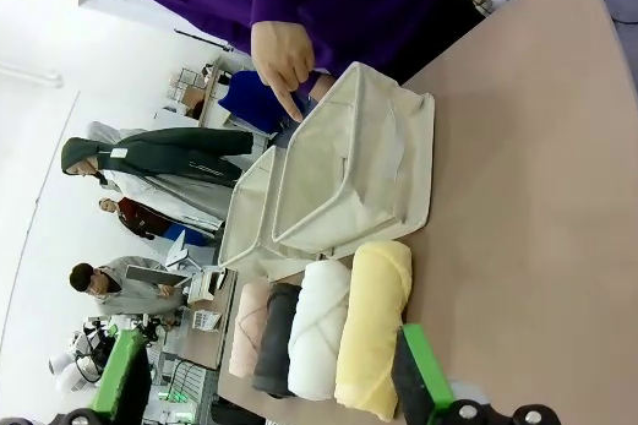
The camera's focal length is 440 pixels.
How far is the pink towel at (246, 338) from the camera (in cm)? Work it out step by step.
Real span ≈ 23.5 cm
Endpoints: (238, 376), (260, 278)
Span in pixels = sqrt((260 - 238)^2 + (376 - 278)^2) = 100 px
Distance from the camera = focal length * real span / span in pixels = 440 * 23.5 / 100 = 103.4 cm
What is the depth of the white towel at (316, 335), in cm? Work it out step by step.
Real span ≈ 21.3 cm
Endpoints: (306, 398), (329, 260)
Span in pixels = sqrt((329 - 306)^2 + (398 - 260)^2) = 140 px
Distance from the camera = focal length * real span / span in pixels = 440 * 21.3 / 140 = 66.9 cm
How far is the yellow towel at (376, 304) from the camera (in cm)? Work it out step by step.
Real span ≈ 21.0 cm
Endpoints: (364, 409), (384, 243)
Span in pixels = sqrt((384 - 364)^2 + (409 - 243)^2) = 167 px
Distance from the camera = focal length * real span / span in pixels = 440 * 21.0 / 167 = 55.3 cm
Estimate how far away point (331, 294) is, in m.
0.664
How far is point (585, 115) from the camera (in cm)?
35.9
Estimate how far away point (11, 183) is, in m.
5.043
